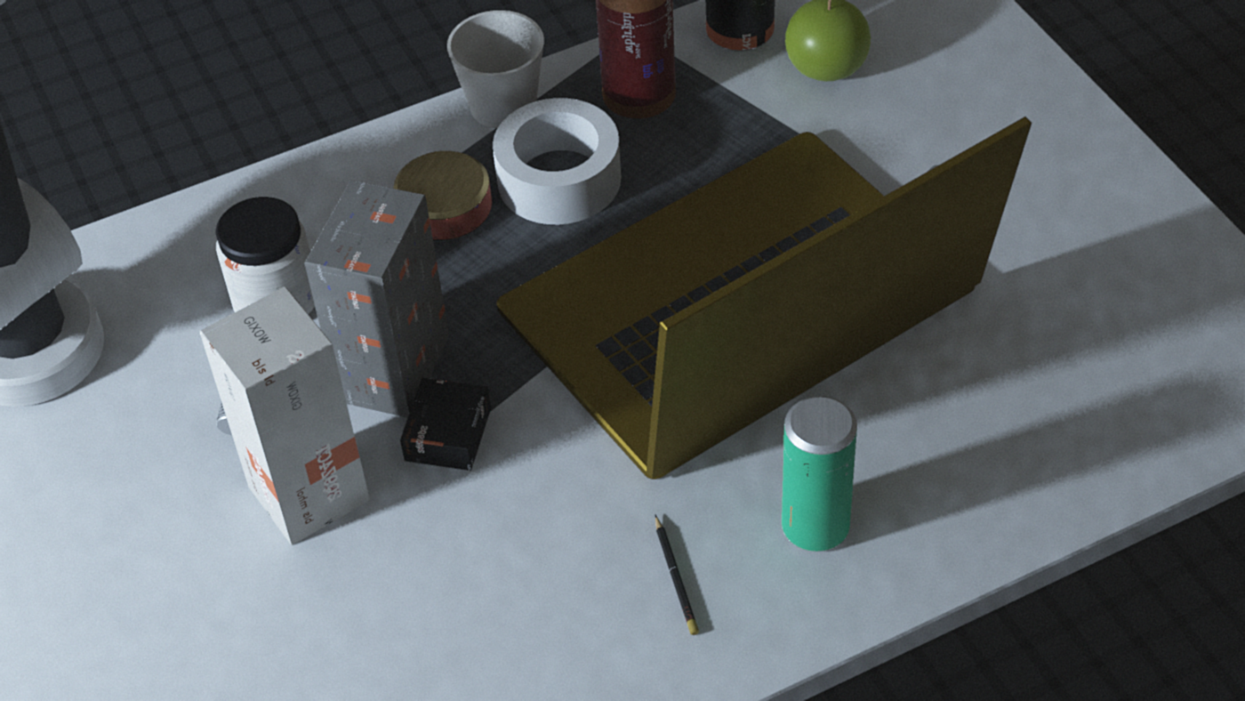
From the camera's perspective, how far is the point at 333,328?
159.6 cm

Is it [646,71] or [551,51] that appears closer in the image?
[646,71]

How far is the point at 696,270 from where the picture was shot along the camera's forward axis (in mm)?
1735

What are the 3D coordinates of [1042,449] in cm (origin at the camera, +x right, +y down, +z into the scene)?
(33.6, 7.9, 161.2)

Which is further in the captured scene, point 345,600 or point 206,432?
point 206,432

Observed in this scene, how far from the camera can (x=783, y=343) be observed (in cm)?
156.2

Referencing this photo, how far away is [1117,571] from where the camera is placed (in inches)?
91.37

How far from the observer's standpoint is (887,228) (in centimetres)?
152.2

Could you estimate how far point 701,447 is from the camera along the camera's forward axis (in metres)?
1.613

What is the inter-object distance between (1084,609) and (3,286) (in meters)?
1.278

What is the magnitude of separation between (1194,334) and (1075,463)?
0.175 meters

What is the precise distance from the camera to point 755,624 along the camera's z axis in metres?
1.519

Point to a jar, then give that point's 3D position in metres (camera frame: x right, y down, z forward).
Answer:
[263,252], at (-0.295, -0.081, 1.657)

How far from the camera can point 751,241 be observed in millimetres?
1754

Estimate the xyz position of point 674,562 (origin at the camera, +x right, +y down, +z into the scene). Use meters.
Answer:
(0.040, 0.163, 1.550)

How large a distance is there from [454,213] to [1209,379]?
65.4 centimetres

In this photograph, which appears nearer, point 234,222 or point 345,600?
point 345,600

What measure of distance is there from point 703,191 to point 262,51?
1348 millimetres
